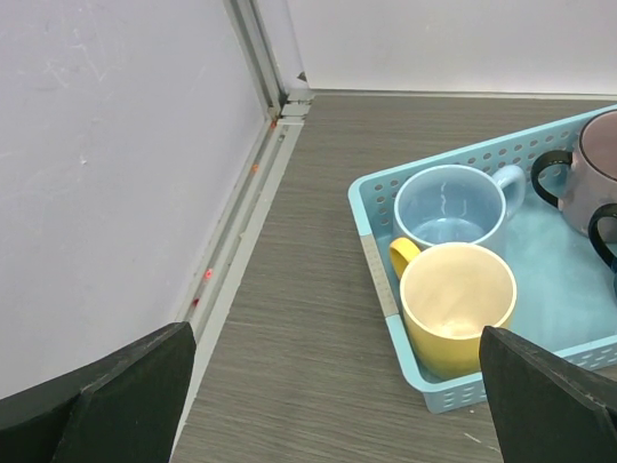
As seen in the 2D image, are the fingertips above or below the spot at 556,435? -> Above
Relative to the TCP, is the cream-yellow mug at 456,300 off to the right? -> Yes
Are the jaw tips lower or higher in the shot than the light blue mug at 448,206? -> Lower
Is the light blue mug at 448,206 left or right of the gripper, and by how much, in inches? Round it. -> 4 in right
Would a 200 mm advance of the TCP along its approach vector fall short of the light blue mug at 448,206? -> Yes
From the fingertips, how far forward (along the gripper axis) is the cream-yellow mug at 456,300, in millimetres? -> 151 mm
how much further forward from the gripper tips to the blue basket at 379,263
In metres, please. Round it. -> 0.18 m
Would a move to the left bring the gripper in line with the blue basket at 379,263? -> No
